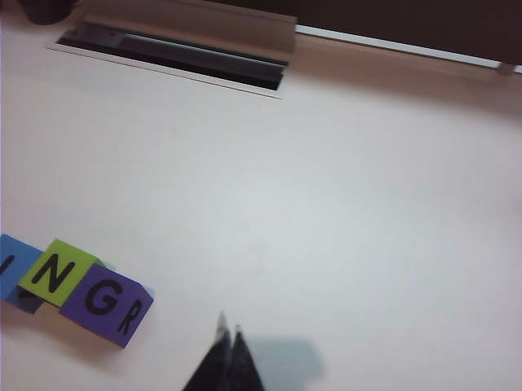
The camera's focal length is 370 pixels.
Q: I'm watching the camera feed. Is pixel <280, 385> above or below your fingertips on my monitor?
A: below
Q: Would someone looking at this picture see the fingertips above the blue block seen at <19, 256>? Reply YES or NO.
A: NO
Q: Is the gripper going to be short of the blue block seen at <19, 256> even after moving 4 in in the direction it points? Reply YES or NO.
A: YES
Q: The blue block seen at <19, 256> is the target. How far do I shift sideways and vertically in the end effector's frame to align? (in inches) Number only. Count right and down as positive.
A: [-8.8, 5.8]
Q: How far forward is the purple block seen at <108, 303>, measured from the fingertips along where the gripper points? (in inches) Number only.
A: 6.3
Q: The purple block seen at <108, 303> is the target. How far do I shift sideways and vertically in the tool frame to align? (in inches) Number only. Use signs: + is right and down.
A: [-5.1, 6.6]
